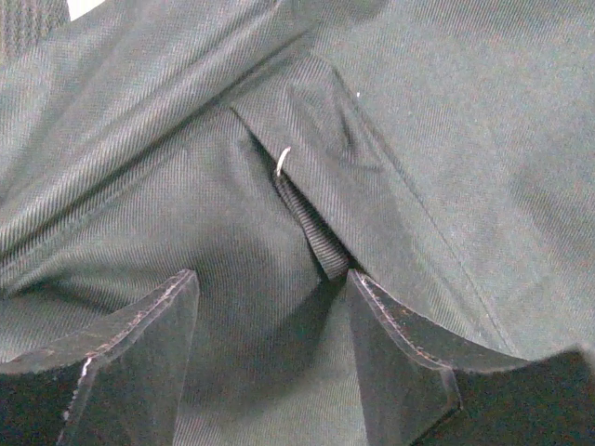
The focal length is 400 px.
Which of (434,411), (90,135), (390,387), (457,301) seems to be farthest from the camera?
(457,301)

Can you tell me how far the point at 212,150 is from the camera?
0.158 metres

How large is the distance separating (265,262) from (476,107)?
0.371 feet

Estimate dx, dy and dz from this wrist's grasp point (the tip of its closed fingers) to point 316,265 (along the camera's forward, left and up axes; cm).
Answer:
(1.7, -1.7, 0.3)

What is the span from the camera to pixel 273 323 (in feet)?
0.545

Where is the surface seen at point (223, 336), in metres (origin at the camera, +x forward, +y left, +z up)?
(0.161, 0.030, -0.046)

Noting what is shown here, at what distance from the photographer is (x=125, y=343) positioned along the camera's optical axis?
0.081 meters

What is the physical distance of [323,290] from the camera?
0.169 metres

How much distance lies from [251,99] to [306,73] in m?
0.024

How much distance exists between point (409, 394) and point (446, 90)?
141mm

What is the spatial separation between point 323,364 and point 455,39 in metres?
0.151

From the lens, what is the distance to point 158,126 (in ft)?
0.475

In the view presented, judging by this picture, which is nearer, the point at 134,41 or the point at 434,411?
the point at 434,411

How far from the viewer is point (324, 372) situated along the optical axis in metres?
0.175

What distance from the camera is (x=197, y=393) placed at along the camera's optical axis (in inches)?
6.47

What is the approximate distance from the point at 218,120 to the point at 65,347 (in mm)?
105

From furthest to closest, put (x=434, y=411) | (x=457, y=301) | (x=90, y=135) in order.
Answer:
(x=457, y=301) > (x=90, y=135) > (x=434, y=411)

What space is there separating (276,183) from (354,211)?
0.107 feet

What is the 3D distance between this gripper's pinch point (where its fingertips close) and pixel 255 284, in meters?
0.016

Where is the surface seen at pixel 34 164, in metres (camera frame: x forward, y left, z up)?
(0.158, 0.105, 0.023)

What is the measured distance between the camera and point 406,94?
0.565 feet

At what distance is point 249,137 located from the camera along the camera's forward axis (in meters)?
0.159

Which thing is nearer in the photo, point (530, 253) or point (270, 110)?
point (270, 110)

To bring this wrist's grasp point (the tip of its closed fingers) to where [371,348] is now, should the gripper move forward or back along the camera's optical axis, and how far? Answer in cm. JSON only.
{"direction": "back", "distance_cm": 4.4}

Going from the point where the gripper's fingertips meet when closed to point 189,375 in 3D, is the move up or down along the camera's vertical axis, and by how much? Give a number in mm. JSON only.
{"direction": "down", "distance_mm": 41}

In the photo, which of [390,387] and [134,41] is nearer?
[390,387]

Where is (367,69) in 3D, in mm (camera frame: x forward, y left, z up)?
(171, -30, 65)
